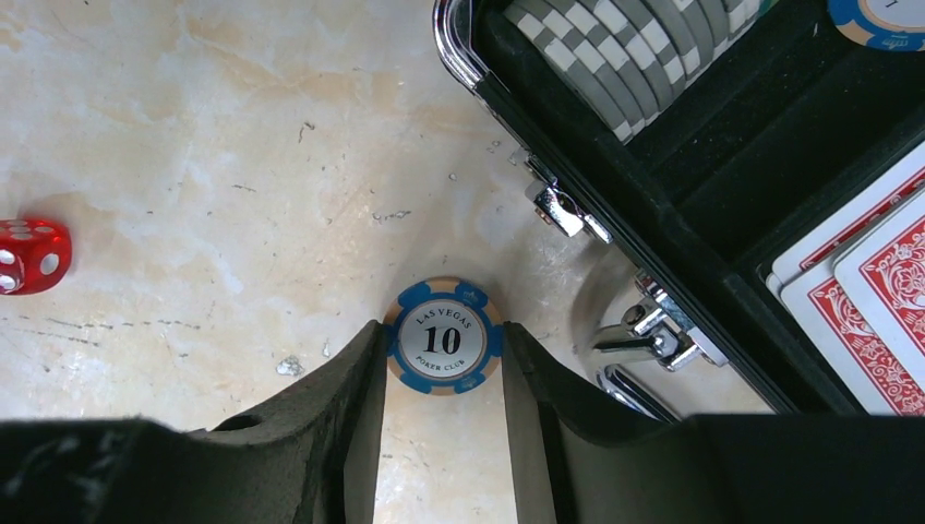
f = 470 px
If I'm looking through this camera, how far away is the blue chip located at (441,322)?
A) 0.214 m
B) 0.149 m
Answer: B)
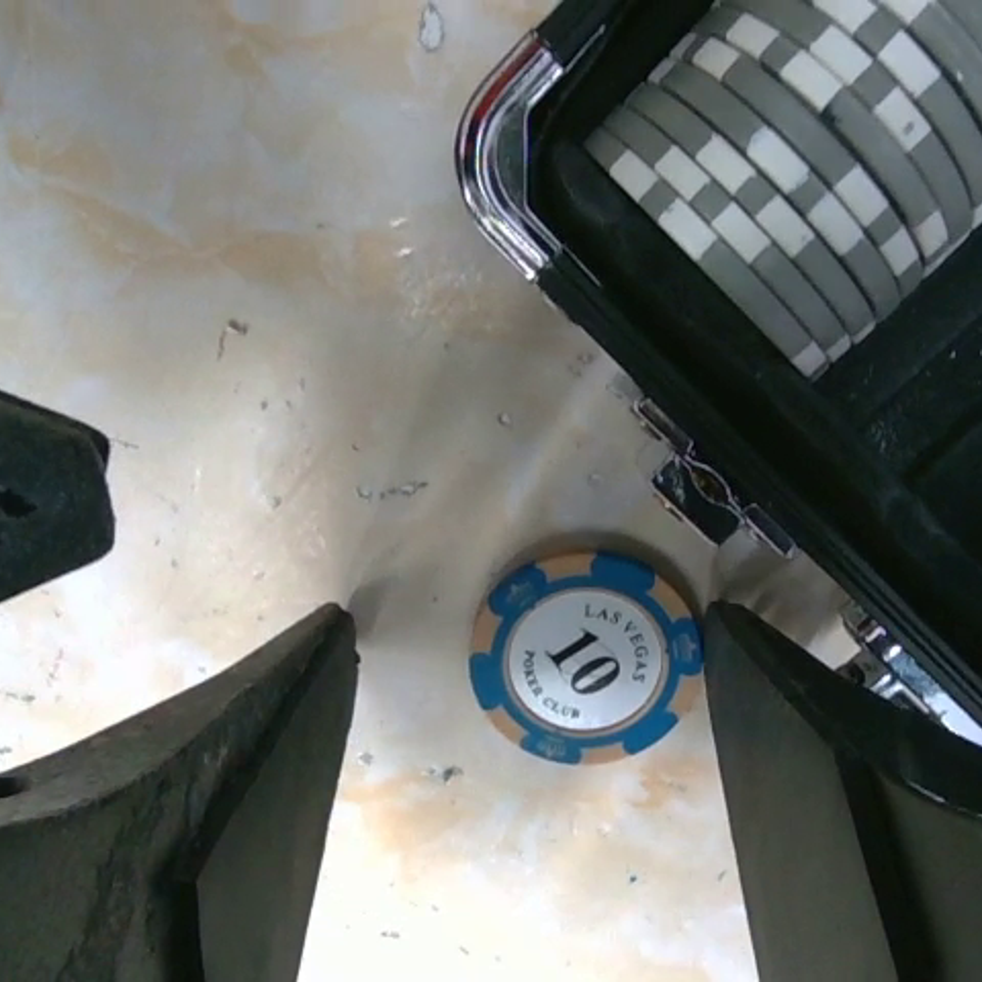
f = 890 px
If I'm looking through this camera, how far away is the chip located at (584,633)?
A) 1.405 m
B) 0.318 m
C) 0.151 m
D) 0.669 m
Answer: C)
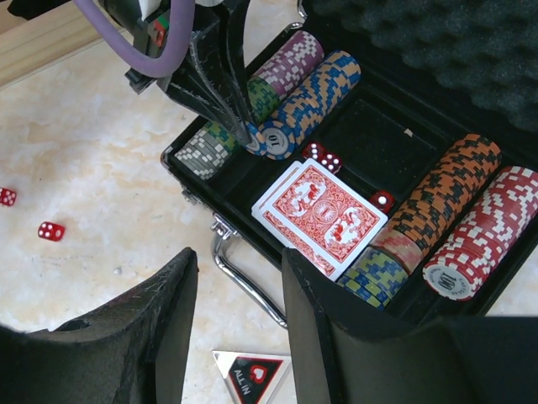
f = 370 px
If I'm looking through this camera, how far away is the triangular token located at (251,370)?
A) 0.311 m
B) 0.207 m
C) 0.468 m
D) 0.137 m
Answer: A)
